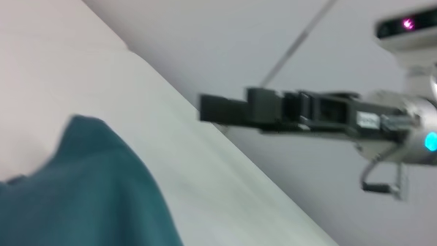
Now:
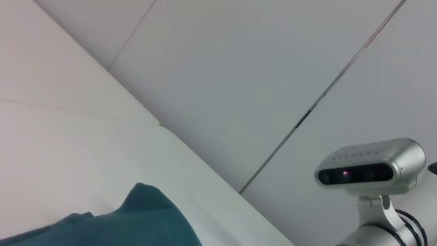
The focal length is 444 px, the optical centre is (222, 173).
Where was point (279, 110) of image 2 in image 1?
[272, 36]
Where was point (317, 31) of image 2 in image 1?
out of view
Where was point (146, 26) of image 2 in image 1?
out of view
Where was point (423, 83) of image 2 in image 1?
out of view
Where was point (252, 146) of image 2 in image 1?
[238, 78]
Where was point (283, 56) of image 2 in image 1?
out of view
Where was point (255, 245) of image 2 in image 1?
[241, 197]
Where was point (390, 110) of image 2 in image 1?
hidden
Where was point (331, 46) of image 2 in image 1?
out of view
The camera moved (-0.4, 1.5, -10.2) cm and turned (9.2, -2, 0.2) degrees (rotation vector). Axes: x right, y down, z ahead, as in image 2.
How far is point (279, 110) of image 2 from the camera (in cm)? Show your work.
Same point in image 1: (272, 36)
Lens distortion: small
Corrected for the turn = (272, 36) rotated by (-9.2, 2, -0.2) degrees = (285, 110)
Disparity in x = 285 - 279 = 6 px, too small to triangulate
Depth by eye ≈ 84.3 cm
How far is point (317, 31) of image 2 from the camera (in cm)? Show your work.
Same point in image 1: out of view, so can't triangulate
Depth by eye ≈ 81.2 cm
